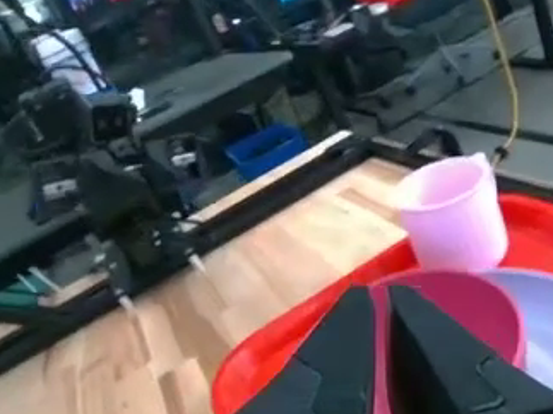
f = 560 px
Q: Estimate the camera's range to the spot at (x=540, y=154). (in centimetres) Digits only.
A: 246
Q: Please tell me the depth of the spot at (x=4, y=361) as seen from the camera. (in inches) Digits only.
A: 30
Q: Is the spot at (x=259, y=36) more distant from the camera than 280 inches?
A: No
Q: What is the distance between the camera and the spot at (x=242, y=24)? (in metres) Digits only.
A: 3.54
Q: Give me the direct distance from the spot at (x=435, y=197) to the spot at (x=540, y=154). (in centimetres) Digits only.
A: 224
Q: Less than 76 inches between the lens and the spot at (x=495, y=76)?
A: No
